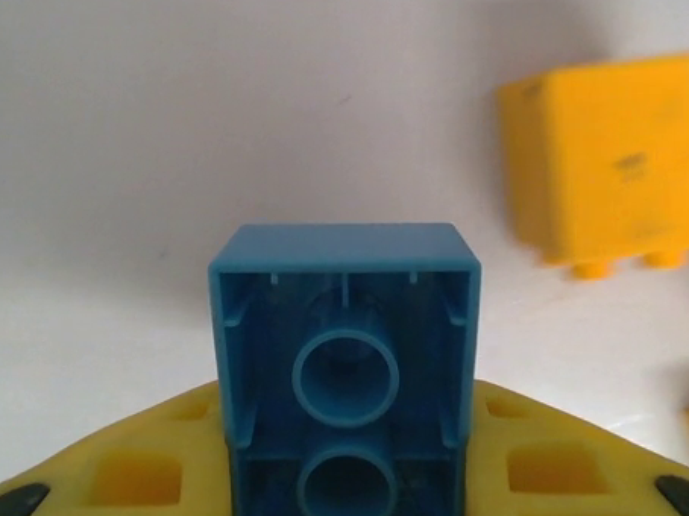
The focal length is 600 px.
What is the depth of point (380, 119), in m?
0.144
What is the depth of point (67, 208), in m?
0.142
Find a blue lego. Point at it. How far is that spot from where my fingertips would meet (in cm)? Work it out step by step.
Where the fingertips would meet: pixel (350, 417), depth ≈ 9.4 cm
Blue lego: pixel (345, 324), depth ≈ 7.0 cm
Forward = object depth - fingertip depth = 7.0 - 9.4 = -2.4 cm
Right of the fingertips ≈ -0.1 cm
Down from the fingertips ≈ -2.0 cm
Total distance = √(forward² + right² + down²) = √((-2.4)² + (-0.1)² + (-2.0)²) = 3.1 cm
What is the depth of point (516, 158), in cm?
13.3
